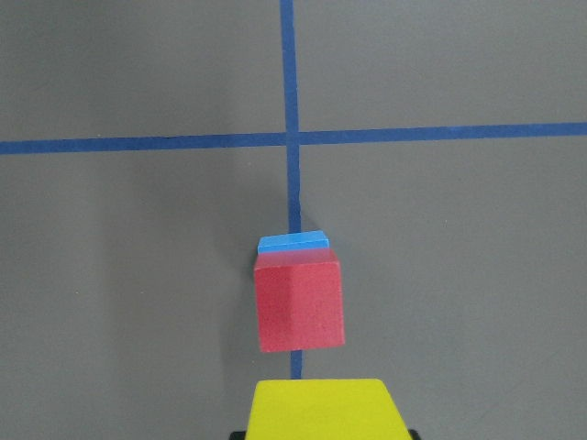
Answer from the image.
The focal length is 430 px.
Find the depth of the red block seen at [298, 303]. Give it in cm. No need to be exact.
25
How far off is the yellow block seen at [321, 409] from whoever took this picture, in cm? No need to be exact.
14
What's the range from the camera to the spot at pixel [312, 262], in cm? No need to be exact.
25
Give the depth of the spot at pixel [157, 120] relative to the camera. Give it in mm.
322
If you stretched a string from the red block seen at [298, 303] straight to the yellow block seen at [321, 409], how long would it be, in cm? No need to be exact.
11
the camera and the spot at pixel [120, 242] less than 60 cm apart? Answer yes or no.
Yes
